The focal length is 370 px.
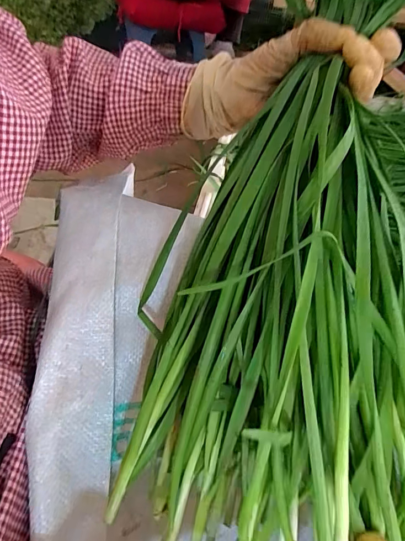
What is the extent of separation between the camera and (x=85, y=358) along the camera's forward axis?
297 millimetres

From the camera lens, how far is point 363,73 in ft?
0.687

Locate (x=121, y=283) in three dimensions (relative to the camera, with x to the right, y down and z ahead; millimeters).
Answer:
(-67, 7, 311)

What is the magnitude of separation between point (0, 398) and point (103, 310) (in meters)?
0.090

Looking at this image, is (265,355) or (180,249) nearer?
(265,355)

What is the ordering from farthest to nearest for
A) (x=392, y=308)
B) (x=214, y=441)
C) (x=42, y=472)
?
(x=42, y=472) → (x=214, y=441) → (x=392, y=308)

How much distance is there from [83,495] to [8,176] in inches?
9.23

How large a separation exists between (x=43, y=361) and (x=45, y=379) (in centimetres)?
1.3

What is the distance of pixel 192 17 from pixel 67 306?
1.199m

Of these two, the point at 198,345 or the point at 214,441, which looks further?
the point at 198,345

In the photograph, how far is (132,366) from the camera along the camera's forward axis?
0.310m

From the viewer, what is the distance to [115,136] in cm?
31.2

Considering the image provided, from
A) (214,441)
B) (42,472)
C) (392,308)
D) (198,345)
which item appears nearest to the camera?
(392,308)

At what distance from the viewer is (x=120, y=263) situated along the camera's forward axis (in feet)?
1.025

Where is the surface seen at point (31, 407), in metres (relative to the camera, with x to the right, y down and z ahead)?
(-0.124, 0.095, 0.287)

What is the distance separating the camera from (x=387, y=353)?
0.201m

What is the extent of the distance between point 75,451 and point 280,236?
0.217m

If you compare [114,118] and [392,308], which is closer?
[392,308]

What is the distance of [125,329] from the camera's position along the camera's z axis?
0.310 meters

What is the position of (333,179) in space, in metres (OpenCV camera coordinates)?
(0.073, -0.052, 0.200)

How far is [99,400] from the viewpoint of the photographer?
0.975 ft

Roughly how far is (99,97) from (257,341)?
0.784ft

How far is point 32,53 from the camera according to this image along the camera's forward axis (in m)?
0.261
